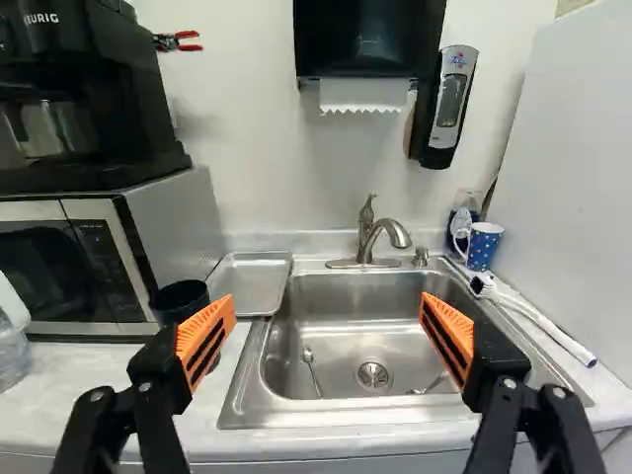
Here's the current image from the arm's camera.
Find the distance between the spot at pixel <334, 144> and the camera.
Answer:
74.5 centimetres
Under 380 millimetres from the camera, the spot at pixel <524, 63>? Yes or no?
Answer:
no
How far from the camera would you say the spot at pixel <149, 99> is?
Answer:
49.4 centimetres
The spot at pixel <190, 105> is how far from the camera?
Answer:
68.2 centimetres
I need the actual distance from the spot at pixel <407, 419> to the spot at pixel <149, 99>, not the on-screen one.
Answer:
78.4 centimetres
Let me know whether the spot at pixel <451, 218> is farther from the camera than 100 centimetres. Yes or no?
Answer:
no
